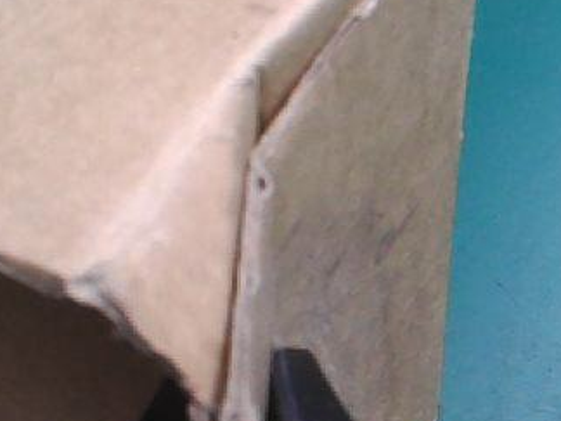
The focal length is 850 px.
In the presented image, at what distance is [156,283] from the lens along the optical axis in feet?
0.267

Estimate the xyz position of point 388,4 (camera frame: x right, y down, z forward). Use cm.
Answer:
(1.4, -2.8, 11.5)

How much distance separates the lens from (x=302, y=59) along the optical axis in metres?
0.102

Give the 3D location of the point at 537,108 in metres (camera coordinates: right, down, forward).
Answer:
(0.094, -0.038, 0.319)

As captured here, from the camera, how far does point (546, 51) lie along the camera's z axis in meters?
0.334

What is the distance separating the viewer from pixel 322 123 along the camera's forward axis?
0.359 ft

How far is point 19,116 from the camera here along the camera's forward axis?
0.296 ft

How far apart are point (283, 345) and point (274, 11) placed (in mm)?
47

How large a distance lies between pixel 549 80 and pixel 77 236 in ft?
0.913

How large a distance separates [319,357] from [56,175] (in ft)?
0.216

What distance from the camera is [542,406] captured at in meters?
0.257

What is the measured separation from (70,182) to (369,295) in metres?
0.079

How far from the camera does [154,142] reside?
8.6 centimetres

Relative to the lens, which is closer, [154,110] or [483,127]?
[154,110]

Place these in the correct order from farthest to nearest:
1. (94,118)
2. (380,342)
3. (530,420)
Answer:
1. (530,420)
2. (380,342)
3. (94,118)

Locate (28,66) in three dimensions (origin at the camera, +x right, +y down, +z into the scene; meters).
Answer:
(-0.029, -0.016, 0.096)

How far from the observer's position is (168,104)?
9.0cm

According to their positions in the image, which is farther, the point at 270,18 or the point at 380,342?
the point at 380,342

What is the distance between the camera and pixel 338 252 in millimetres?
130

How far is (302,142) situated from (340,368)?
0.057 m

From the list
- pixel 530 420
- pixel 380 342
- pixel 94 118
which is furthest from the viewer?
pixel 530 420

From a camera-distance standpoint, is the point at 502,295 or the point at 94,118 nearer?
the point at 94,118
